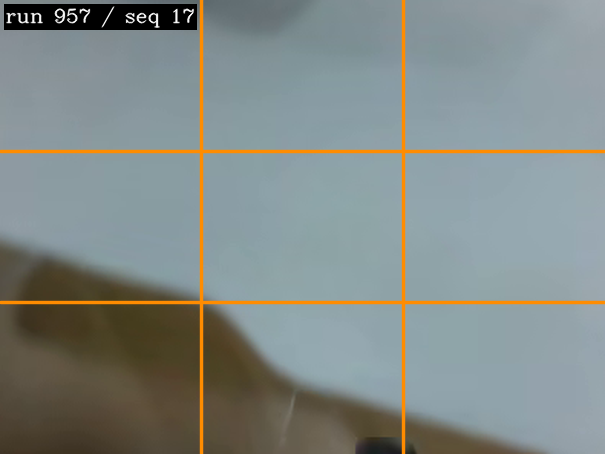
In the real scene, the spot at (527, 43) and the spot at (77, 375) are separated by 1.161 m, point to point.
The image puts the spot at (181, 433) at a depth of 1.430 m.
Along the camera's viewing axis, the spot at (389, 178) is 0.440 m out.
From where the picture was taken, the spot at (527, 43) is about 0.446 m away.
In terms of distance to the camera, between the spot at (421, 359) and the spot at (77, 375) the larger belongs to the spot at (77, 375).
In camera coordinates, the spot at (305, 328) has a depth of 0.438 m.
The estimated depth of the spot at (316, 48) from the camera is 0.457 m.
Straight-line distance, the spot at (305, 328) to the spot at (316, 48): 0.137 m.
